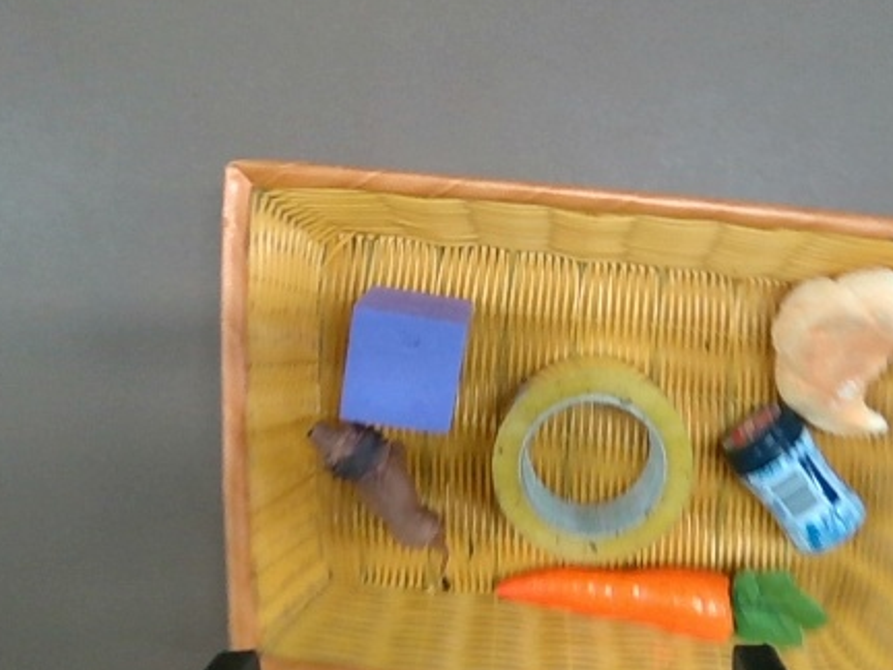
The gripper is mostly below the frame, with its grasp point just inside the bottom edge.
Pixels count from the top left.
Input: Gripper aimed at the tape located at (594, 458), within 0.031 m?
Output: no
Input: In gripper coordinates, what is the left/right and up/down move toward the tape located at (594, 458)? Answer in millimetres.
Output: It's 39 mm to the right and 33 mm down.
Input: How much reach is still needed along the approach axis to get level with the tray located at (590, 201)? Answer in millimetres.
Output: Approx. 250 mm.
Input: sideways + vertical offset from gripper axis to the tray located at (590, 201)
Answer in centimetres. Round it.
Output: Aligning the claw with the tray located at (590, 201) in the end effector's frame takes 3 cm to the right and 11 cm up.
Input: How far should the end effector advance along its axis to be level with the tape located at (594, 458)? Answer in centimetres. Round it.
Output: That'd be 32 cm.
